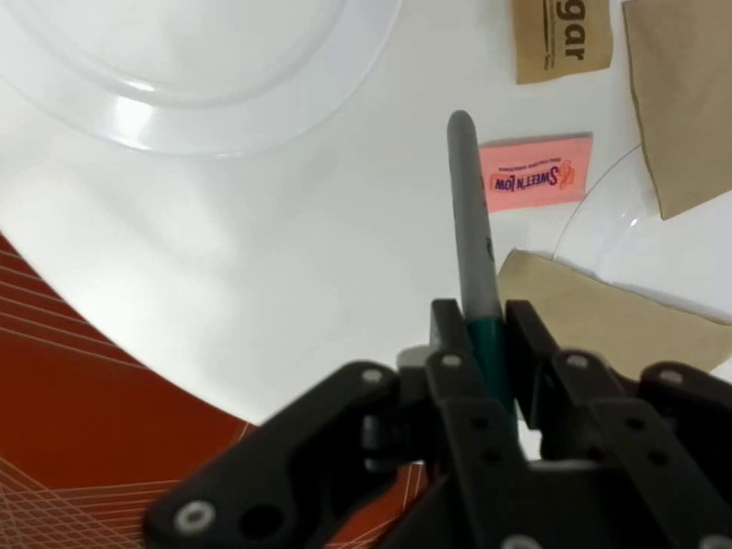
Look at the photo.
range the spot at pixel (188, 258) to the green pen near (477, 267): 16.0 cm.
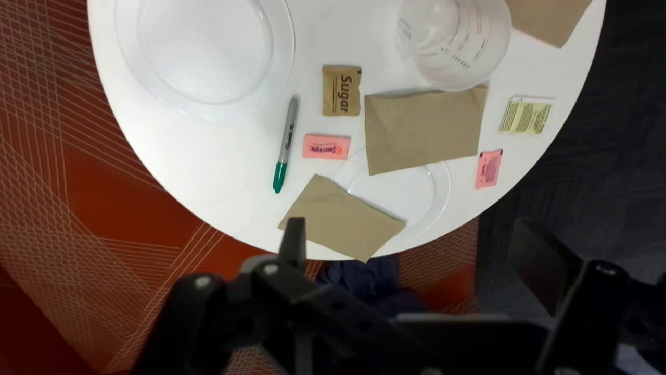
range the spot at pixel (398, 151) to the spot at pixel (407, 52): 13.4 cm.
